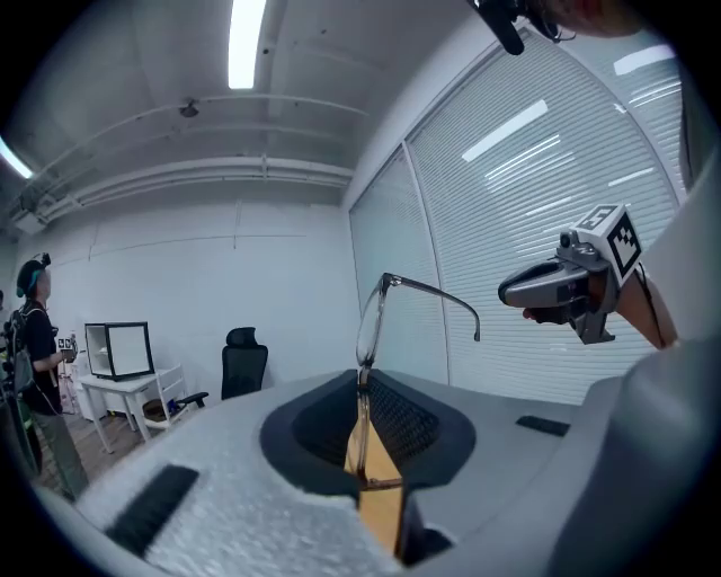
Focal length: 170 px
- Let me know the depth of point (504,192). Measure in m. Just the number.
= 0.531
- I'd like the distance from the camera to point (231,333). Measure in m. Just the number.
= 1.279
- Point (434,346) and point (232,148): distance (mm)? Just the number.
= 2937
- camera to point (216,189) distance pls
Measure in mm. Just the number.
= 1554
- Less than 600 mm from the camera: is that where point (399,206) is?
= no
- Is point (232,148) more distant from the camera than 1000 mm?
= yes
